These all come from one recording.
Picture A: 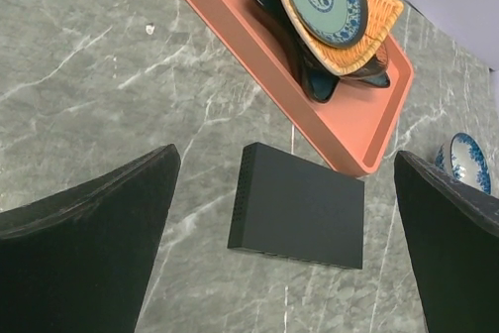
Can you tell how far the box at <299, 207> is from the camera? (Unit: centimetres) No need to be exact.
39 cm
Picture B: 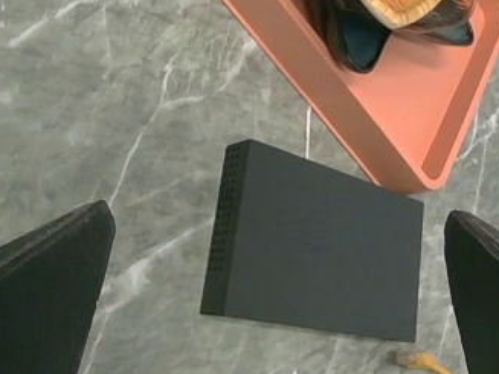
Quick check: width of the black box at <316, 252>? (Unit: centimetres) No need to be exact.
10 cm
